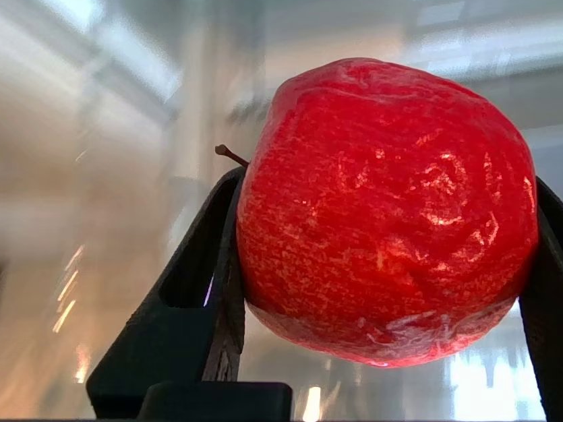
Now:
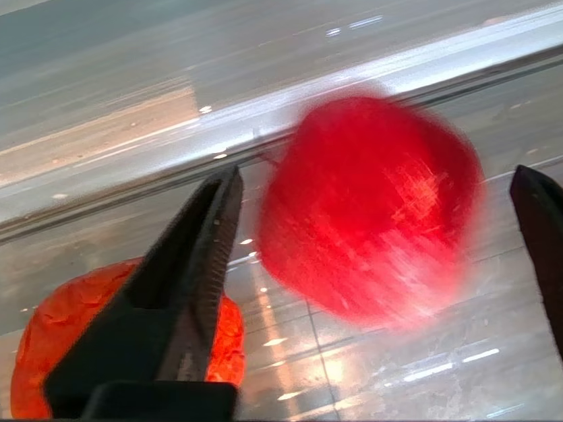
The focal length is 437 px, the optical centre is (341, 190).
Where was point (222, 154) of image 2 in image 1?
hidden
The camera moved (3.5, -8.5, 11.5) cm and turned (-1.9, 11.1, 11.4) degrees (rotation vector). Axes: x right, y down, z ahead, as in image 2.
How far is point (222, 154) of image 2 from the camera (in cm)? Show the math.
Same point in image 1: hidden, so can't triangulate
Depth by eye ≈ 27.9 cm
